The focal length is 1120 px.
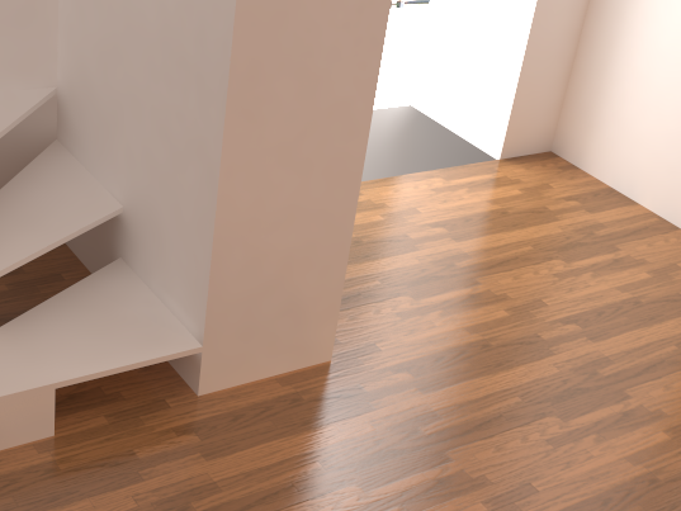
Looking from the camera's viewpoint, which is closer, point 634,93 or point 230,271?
point 230,271

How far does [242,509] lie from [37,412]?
25.0 inches

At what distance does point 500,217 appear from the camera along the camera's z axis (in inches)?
193

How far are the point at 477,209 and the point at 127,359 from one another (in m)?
2.13

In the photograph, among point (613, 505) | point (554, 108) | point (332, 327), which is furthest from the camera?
point (554, 108)

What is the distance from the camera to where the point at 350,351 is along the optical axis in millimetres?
3800

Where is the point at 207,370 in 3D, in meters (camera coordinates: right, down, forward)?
(-0.41, 0.35, 3.44)

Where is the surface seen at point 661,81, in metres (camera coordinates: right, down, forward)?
(1.44, -0.78, 5.03)

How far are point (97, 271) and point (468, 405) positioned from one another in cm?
128

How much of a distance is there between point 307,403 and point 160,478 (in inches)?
23.0

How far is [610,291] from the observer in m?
4.45

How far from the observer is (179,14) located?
3.13m

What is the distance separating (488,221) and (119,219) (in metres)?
1.77

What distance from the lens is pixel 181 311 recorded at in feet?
11.3

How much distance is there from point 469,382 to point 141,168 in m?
1.28

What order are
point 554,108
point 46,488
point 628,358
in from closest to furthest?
point 46,488 → point 628,358 → point 554,108

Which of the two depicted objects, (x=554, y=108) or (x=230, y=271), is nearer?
(x=230, y=271)

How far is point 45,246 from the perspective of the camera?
11.1ft

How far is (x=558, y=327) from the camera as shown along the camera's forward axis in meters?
4.14

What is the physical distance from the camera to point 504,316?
4157mm

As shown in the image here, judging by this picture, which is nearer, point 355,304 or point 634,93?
point 355,304

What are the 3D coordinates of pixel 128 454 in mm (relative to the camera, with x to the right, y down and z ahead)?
(-599, 564, 3178)

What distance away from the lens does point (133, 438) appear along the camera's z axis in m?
3.25
